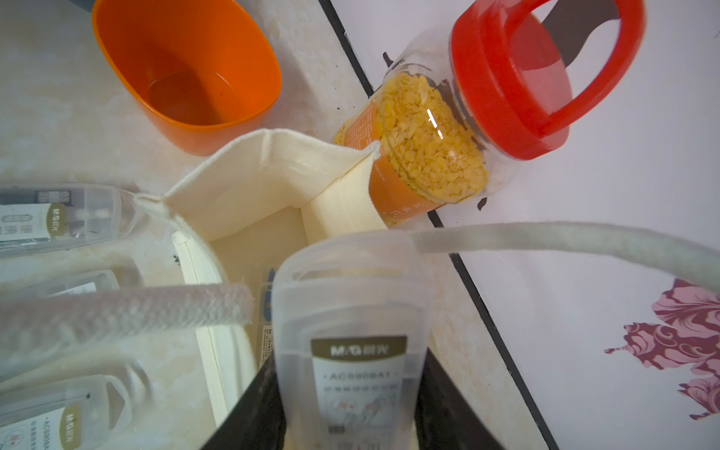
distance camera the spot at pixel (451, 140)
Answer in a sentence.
The distance from the camera to the spot at pixel (451, 140) is 18 cm.
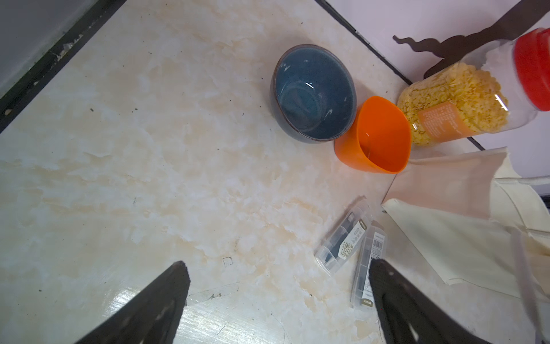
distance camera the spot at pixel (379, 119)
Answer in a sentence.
The distance from the camera to the spot at pixel (379, 119) is 35 cm.
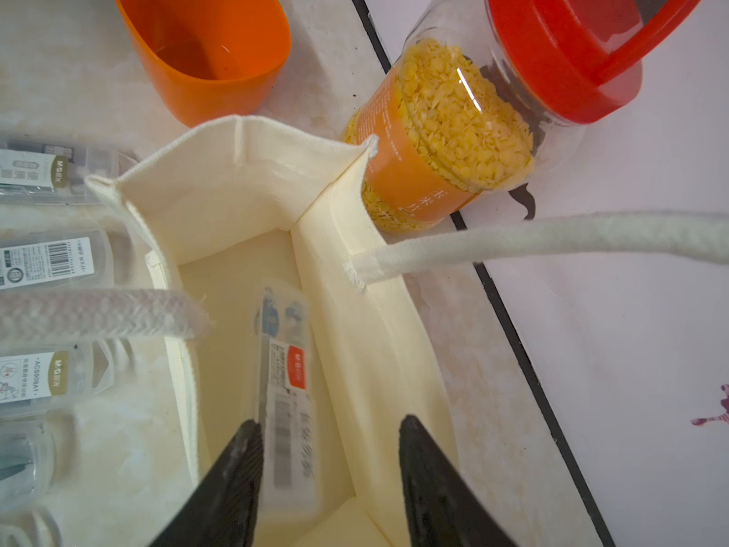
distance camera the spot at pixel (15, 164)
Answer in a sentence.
The distance from the camera to the spot at pixel (15, 164) is 17 cm.
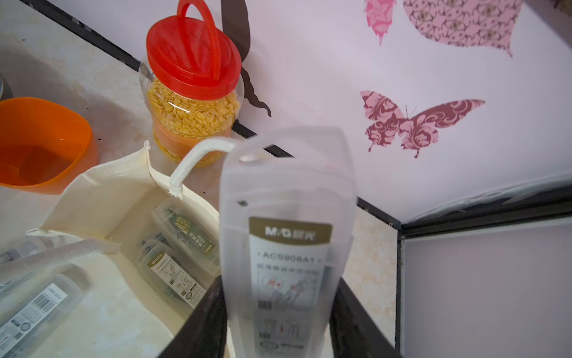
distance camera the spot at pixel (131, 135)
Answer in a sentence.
The distance from the camera to the spot at pixel (131, 135) is 36 cm.
